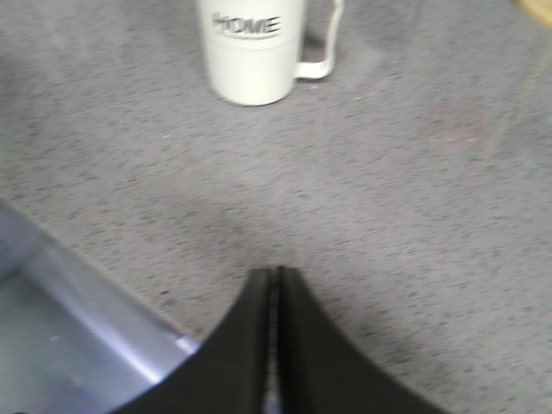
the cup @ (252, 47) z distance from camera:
29.3 centimeters
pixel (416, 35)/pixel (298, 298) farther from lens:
pixel (416, 35)
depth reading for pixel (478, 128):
34.5 centimeters
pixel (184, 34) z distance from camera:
40.9 centimeters
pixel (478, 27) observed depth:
43.7 centimeters
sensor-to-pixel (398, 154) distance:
32.4 centimeters
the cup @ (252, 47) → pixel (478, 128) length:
19.3 centimeters
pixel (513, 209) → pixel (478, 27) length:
23.3 centimeters
